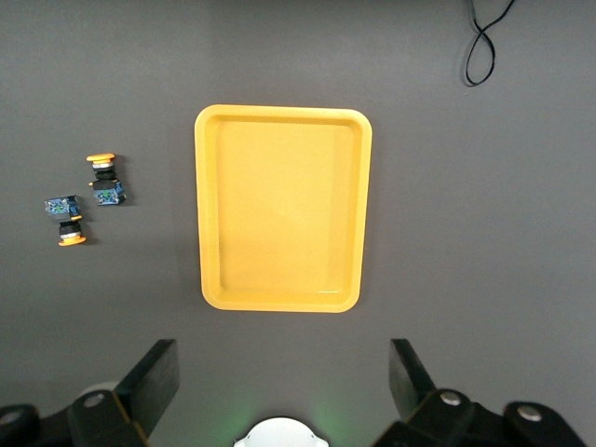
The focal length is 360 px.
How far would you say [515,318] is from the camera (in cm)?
65.7

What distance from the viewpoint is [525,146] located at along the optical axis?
1.890 feet

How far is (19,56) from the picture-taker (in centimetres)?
53.8

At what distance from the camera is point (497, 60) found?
0.542 metres

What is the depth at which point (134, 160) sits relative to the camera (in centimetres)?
58.1

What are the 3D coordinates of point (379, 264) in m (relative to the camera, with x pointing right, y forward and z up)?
(0.138, 0.628, -0.068)

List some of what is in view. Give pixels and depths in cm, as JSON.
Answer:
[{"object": "yellow tray", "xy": [281, 218], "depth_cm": 60.5}, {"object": "yellow-capped buttons", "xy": [66, 220], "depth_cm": 58.9}]

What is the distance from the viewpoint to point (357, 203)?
57.3cm

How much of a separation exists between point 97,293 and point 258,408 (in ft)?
1.230

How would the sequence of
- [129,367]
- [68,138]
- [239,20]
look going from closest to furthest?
[239,20], [68,138], [129,367]

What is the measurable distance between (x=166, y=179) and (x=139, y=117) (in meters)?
0.103

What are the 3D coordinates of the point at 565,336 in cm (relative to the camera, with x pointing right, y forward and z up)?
(49.6, 66.7, -20.9)

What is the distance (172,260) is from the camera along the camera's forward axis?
2.051 ft

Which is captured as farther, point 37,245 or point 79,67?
point 37,245

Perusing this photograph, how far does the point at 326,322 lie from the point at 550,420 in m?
0.580

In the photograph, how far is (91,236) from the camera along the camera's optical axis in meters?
0.614

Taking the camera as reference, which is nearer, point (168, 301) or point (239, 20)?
point (239, 20)

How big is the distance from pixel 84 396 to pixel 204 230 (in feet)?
1.602
